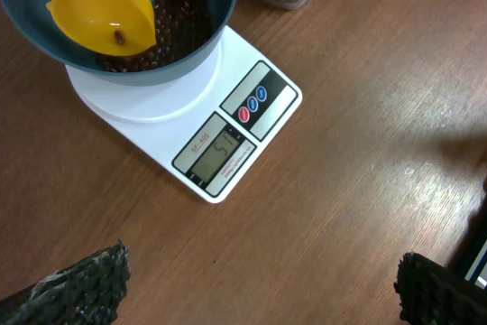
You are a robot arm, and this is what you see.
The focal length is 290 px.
Moving straight along its axis, the tool tip reaches the level of the scale located at (202, 121) after 206mm.
To point straight at the yellow scoop located at (108, 25), the robot's hand shifts in its camera picture up.
The lateral offset of the yellow scoop located at (108, 25) from the gripper fingertips is 116mm left.
In this image, the scale located at (202, 121) sits on the gripper's left.
